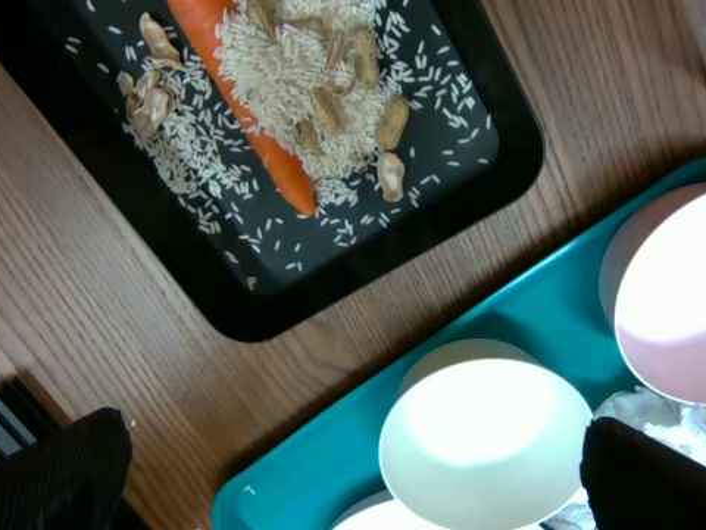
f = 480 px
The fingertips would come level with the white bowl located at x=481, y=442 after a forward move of 156 mm.
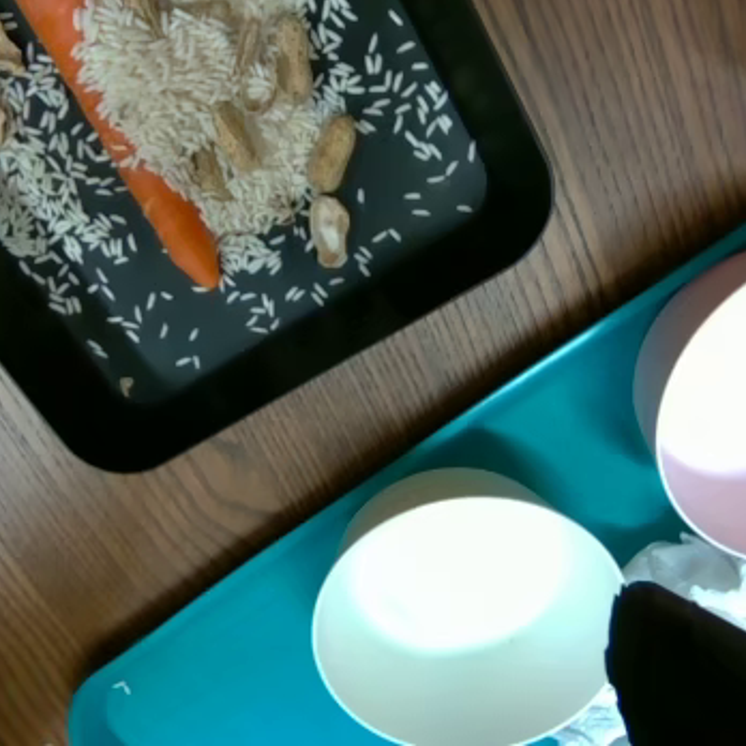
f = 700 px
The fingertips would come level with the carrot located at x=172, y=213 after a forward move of 167 mm.
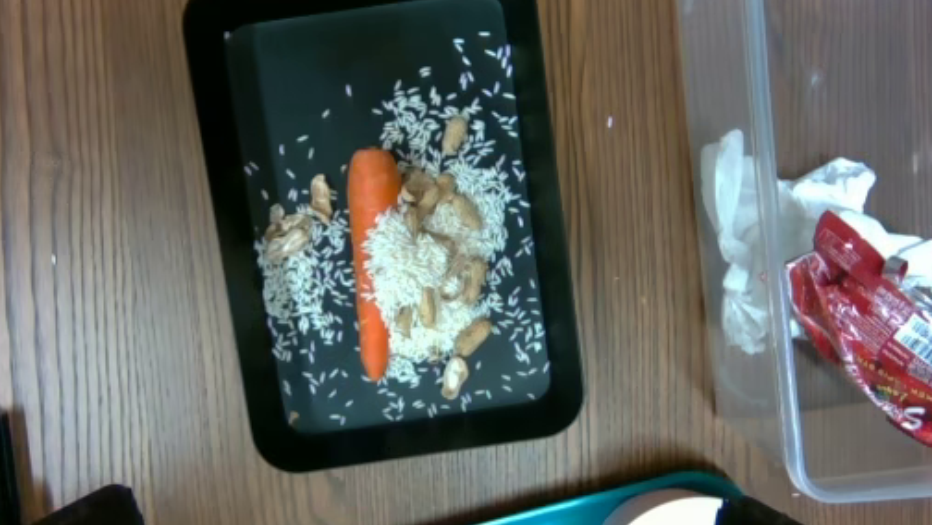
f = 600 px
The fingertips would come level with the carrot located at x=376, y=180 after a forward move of 256 mm.
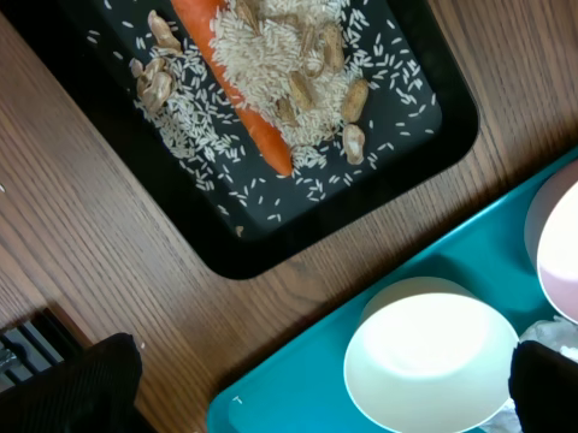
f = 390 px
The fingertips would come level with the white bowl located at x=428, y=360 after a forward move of 158 mm.
